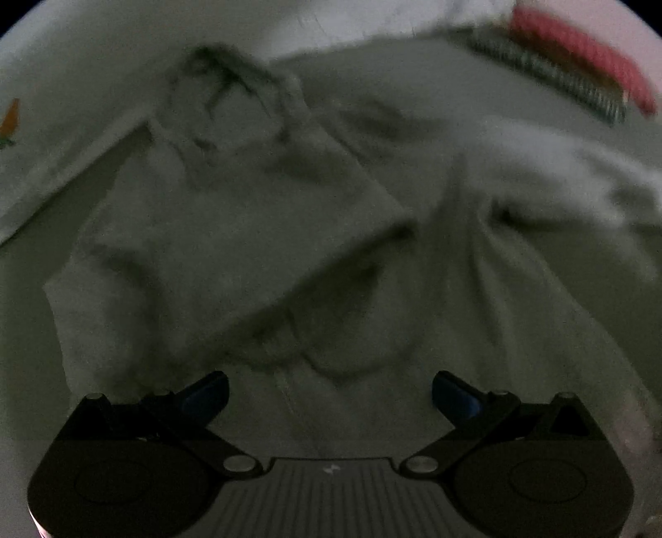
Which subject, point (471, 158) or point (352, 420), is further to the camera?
point (471, 158)

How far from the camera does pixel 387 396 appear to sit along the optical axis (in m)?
0.140

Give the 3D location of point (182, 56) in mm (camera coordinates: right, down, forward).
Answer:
(-193, -311, 278)

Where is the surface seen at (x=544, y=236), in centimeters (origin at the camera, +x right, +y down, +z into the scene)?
(14.6, -3.9, 16.9)

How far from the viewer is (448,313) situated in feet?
0.509

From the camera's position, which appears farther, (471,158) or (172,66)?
(172,66)

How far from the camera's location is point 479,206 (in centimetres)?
18.0

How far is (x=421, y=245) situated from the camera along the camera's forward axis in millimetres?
171

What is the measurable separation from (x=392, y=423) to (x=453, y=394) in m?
0.038

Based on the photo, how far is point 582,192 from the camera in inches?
7.11

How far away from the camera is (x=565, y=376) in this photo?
0.418 ft

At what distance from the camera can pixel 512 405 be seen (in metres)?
0.081

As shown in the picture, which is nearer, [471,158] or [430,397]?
[430,397]

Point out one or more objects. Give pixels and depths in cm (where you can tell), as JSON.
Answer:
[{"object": "pale garment", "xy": [248, 232]}, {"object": "flat grey table", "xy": [29, 298]}, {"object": "sleeve", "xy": [559, 174], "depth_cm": 18.8}]

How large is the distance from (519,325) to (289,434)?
0.444 ft

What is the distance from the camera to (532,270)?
6.23 inches

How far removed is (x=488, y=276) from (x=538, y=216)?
73 millimetres

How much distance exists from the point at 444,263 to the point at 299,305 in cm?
8.5
